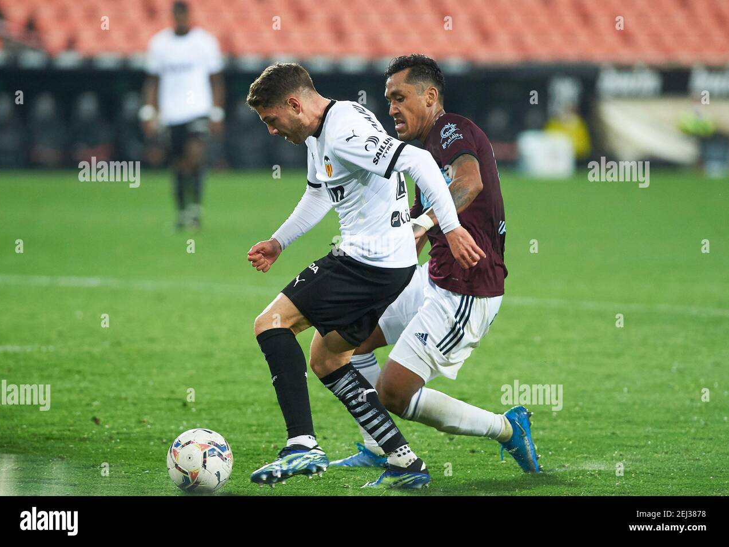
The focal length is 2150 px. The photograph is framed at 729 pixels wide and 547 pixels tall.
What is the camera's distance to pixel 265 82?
27.3ft

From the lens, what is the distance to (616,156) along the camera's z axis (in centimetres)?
4794

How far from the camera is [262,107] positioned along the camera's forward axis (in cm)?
838

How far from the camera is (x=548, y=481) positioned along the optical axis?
870 cm

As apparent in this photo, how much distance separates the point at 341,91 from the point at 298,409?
3728cm

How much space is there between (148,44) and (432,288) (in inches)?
1502

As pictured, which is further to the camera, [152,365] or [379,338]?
[152,365]

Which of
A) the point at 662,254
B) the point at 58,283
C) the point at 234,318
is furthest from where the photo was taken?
the point at 662,254

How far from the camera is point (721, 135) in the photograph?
47.8m

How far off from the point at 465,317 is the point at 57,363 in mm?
4918

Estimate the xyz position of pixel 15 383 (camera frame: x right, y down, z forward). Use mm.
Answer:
(-1953, 612, 12038)

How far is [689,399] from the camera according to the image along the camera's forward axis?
11736 millimetres

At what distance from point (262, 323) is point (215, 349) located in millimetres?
5881

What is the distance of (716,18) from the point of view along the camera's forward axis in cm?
5701

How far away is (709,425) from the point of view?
10603mm

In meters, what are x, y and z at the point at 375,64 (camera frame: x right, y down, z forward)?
(0.24, -4.41, 45.41)

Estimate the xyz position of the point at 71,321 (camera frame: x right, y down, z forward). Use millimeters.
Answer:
(-2185, 356, 16077)

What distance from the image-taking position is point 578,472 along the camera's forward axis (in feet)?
29.3

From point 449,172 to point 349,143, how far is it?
33.8 inches

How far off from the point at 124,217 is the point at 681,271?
10.5 meters

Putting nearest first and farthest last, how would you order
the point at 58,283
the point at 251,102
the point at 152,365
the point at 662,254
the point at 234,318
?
the point at 251,102
the point at 152,365
the point at 234,318
the point at 58,283
the point at 662,254

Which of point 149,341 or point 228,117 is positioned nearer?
point 149,341

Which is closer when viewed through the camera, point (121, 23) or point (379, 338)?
point (379, 338)
